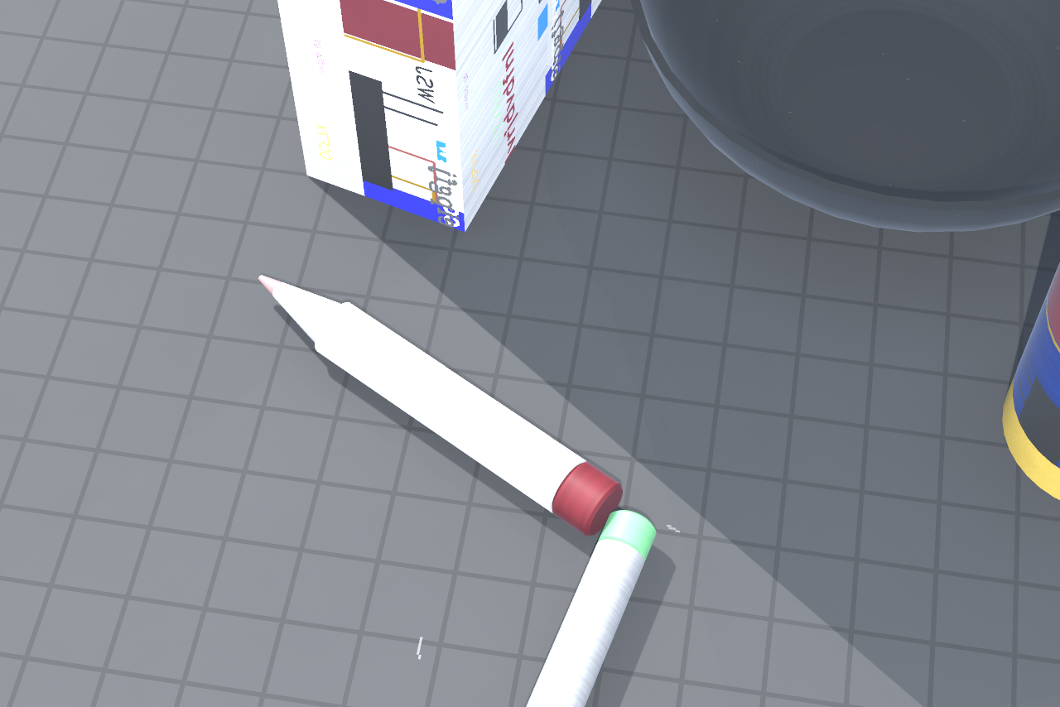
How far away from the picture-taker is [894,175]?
1.999 feet

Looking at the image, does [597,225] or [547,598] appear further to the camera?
[597,225]

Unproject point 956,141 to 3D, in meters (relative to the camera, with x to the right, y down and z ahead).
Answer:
(0.145, -0.072, 0.617)

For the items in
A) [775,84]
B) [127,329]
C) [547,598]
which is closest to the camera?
[547,598]

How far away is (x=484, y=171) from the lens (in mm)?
598

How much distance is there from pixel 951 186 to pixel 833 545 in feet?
0.462

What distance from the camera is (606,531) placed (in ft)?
1.725

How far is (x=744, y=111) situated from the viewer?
61.9 centimetres

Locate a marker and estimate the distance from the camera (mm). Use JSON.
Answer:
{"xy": [455, 409], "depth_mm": 543}

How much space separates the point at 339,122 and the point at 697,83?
0.397 feet

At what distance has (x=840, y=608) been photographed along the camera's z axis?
526 mm

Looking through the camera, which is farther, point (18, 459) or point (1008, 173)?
point (1008, 173)

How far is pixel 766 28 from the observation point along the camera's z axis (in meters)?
0.643

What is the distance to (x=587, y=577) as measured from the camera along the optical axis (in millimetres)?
518

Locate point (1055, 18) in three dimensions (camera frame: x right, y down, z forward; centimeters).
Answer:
(18.4, -11.7, 63.5)

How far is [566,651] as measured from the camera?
50.3 centimetres

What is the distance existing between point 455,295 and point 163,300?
0.309ft

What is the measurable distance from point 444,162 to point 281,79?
95 millimetres
